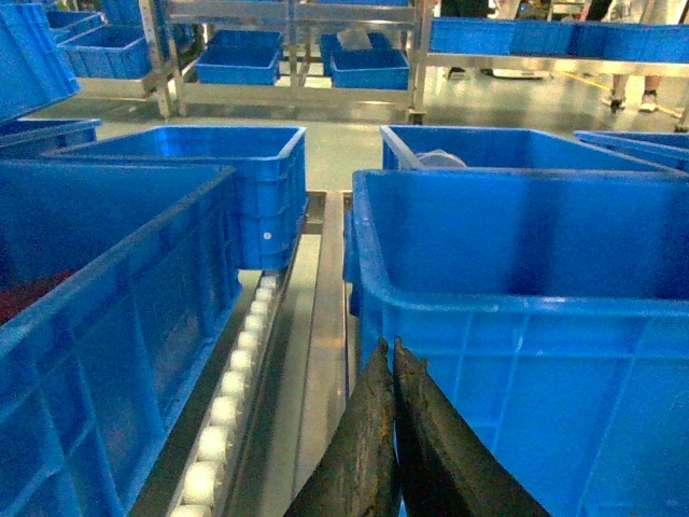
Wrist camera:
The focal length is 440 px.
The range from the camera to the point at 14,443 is 7.7 inches.
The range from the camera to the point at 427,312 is 8.4 inches.
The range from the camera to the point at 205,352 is 17.3 inches.
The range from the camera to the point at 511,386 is 9.1 inches.
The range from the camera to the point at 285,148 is 25.4 inches.
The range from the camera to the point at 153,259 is 12.7 inches.
